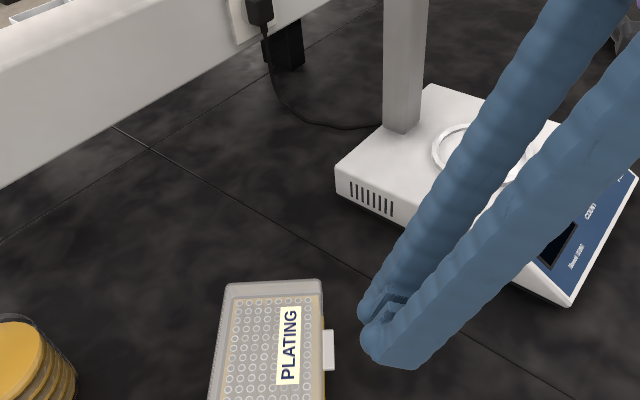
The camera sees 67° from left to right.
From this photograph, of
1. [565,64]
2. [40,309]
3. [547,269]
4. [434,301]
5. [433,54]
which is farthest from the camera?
[433,54]

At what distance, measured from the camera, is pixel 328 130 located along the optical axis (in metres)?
0.714

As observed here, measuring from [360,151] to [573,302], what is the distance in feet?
0.905

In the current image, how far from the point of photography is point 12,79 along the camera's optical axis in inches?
19.38

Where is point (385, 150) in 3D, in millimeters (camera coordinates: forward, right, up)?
(574, 78, 59)

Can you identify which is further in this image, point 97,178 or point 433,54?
point 433,54

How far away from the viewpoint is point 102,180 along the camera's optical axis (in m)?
0.672

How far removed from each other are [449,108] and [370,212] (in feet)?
0.589

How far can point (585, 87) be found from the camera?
740mm

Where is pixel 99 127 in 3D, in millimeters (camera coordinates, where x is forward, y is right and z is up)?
(588, -269, 88)

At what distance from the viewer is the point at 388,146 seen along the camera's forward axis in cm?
57.9

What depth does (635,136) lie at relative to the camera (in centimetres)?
20.9

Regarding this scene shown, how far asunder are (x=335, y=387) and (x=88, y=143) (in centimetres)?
54.3

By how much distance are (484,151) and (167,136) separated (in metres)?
0.561

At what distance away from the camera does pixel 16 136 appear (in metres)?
0.518

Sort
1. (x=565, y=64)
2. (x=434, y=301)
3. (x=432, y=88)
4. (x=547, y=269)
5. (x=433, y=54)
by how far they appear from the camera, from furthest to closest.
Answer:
(x=433, y=54), (x=432, y=88), (x=547, y=269), (x=434, y=301), (x=565, y=64)

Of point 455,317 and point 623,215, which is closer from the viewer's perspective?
point 455,317

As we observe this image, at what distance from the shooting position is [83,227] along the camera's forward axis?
60.8cm

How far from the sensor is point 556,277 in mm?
456

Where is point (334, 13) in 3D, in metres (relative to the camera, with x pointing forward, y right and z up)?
(1.009, 0.030, 0.390)

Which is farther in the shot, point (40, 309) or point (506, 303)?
point (40, 309)

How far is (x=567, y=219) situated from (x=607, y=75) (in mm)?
74

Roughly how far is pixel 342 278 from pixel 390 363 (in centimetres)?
18.1
